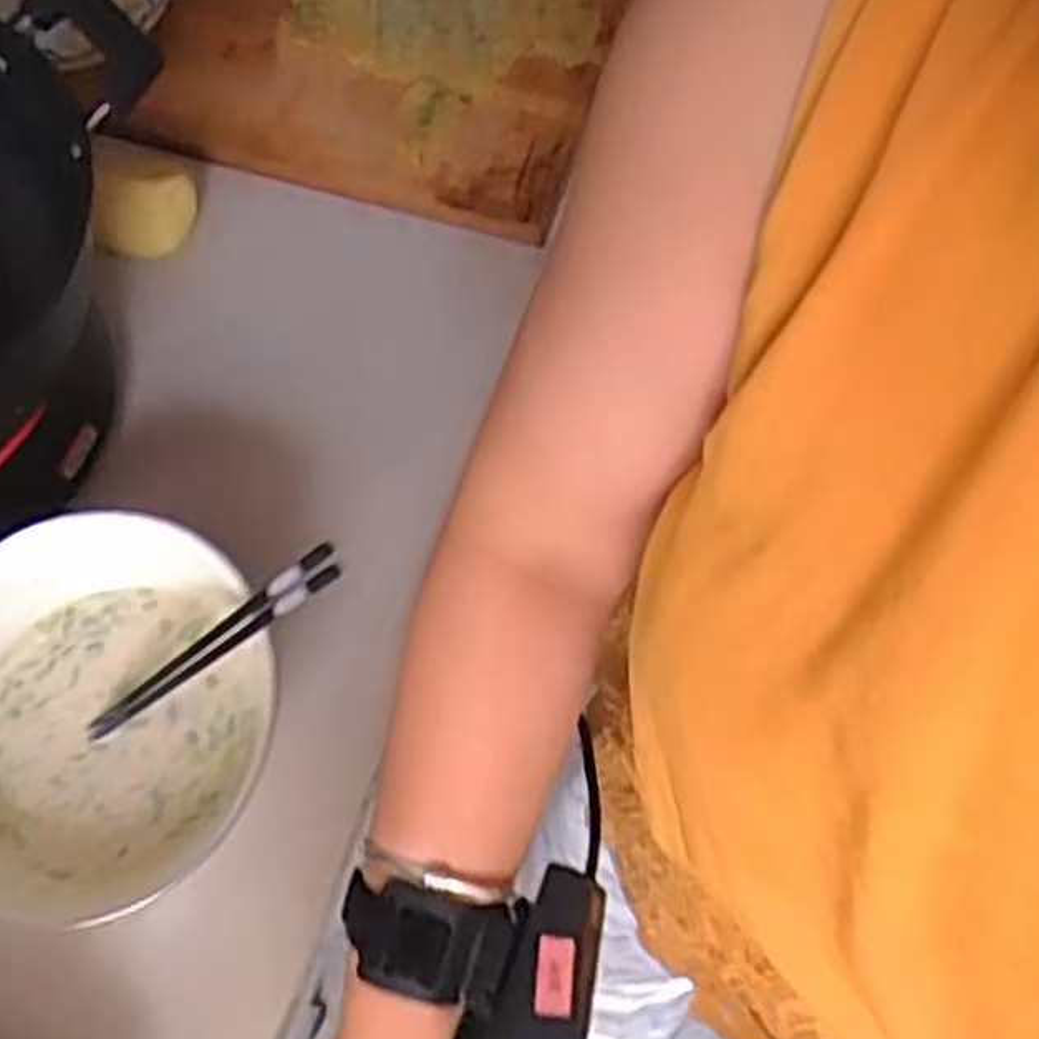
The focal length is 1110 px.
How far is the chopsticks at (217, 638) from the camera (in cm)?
58.9
